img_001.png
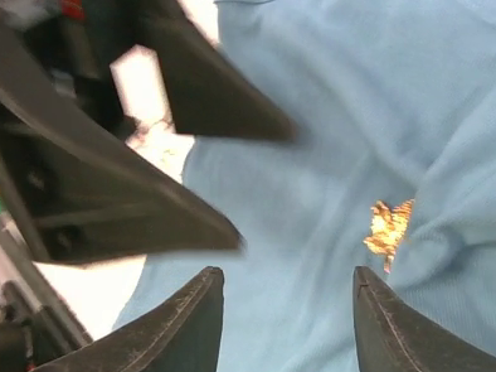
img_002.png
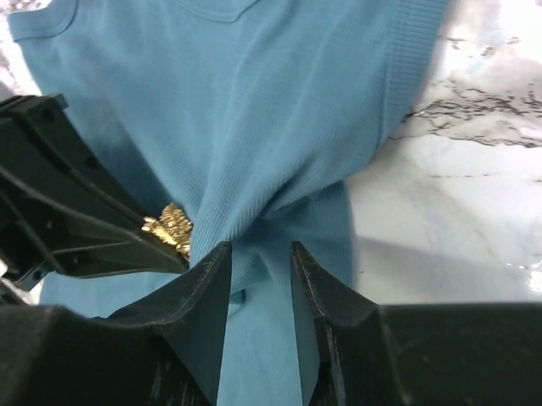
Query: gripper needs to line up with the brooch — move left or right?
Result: left
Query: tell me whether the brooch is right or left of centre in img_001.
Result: right
